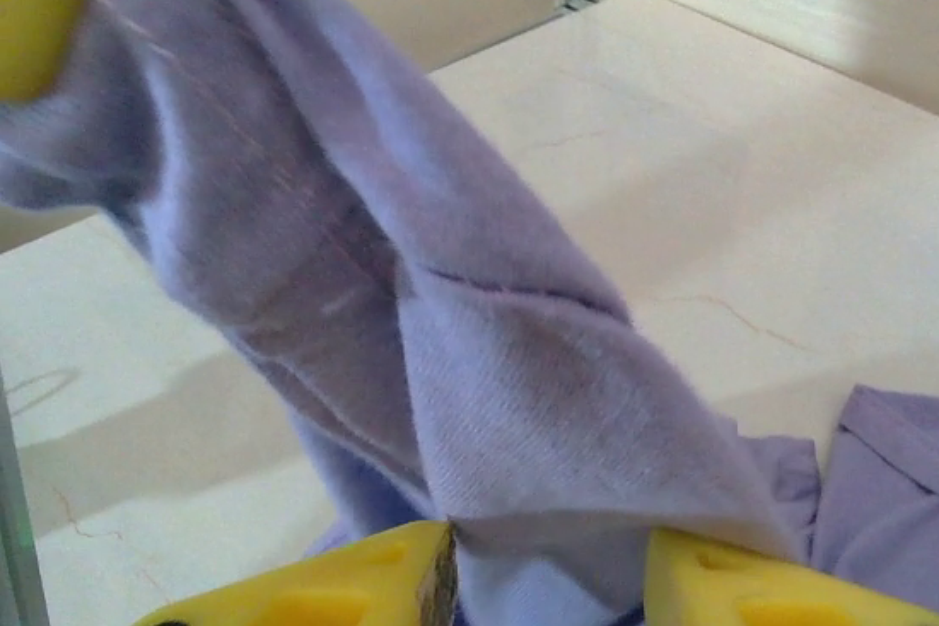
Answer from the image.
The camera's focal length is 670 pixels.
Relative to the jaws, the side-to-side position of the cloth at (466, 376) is 0.4 inches to the left.
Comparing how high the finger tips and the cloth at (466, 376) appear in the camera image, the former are lower.
